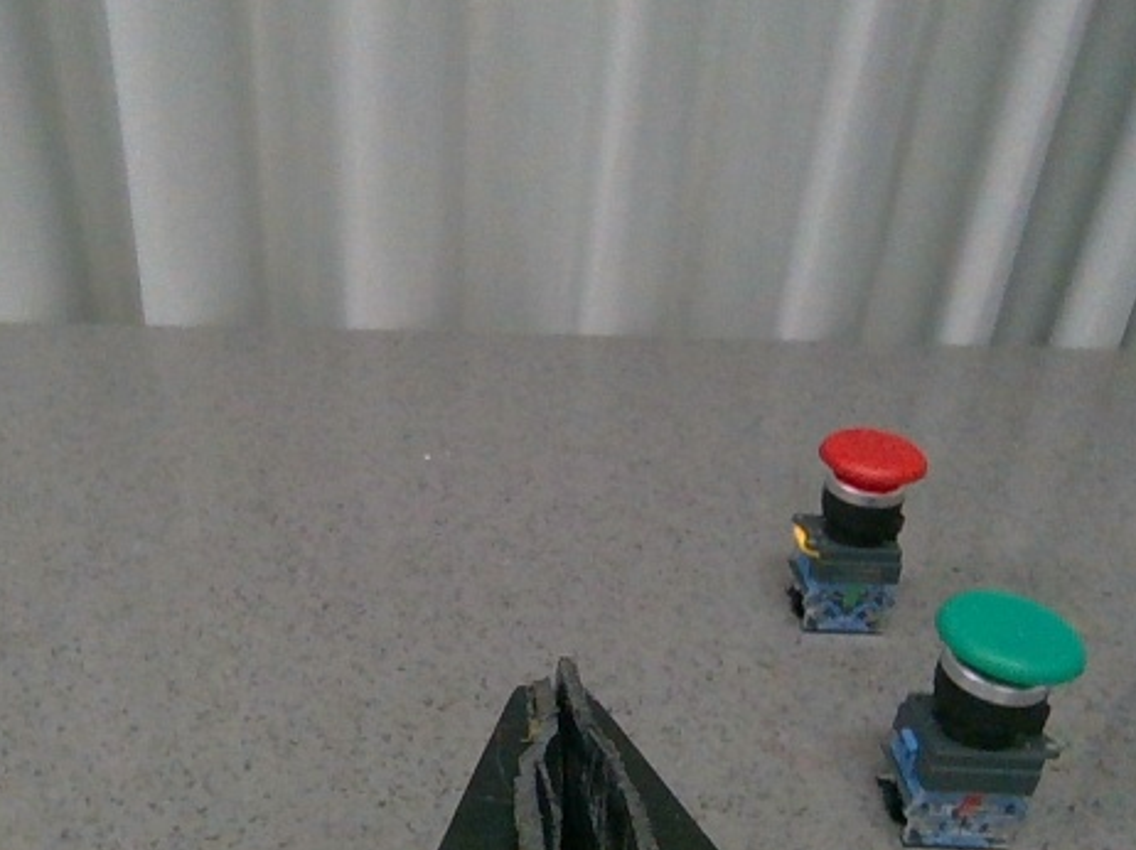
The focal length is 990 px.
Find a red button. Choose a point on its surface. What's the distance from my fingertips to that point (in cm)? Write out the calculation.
Where the fingertips would meet: at (543, 676), depth ≈ 10.2 cm
Red button: at (874, 460), depth ≈ 35.4 cm
Forward = object depth - fingertip depth = 35.4 - 10.2 = 25.2 cm
Right of the fingertips ≈ 14.6 cm
Down from the fingertips ≈ -3.2 cm
Total distance = √(forward² + right² + down²) = √(25.2² + 14.6² + (-3.2)²) = 29.3 cm
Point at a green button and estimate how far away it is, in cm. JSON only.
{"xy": [1016, 642], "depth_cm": 26.7}
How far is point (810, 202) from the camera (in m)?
0.629
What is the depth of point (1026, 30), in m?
0.576
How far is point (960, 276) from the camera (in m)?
0.650
